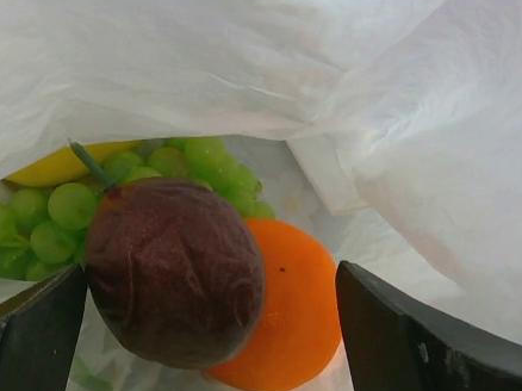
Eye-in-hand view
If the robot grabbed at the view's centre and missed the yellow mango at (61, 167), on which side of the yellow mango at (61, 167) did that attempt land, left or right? right
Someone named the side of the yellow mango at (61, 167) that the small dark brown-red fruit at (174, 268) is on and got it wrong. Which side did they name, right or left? left
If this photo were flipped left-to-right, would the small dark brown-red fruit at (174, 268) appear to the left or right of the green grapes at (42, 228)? left
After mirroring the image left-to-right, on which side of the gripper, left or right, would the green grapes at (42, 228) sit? right
